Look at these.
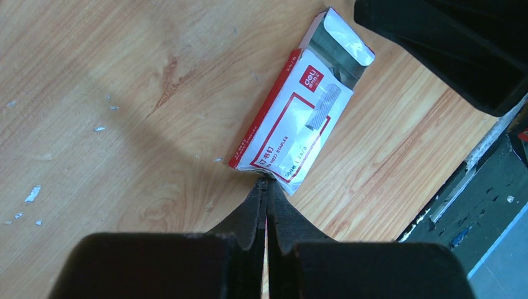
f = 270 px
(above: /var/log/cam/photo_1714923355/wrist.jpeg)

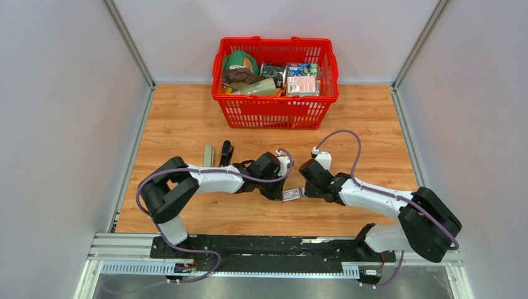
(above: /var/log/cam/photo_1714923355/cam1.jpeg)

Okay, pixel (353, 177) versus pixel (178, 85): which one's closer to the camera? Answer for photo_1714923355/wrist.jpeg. Pixel (178, 85)
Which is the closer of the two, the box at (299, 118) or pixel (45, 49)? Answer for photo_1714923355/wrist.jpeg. Pixel (45, 49)
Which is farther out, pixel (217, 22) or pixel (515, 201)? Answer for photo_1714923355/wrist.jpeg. Pixel (515, 201)
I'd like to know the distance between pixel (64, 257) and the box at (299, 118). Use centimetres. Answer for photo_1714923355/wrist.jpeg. 12.9 cm
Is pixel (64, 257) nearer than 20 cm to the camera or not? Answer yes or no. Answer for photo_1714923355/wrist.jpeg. Yes
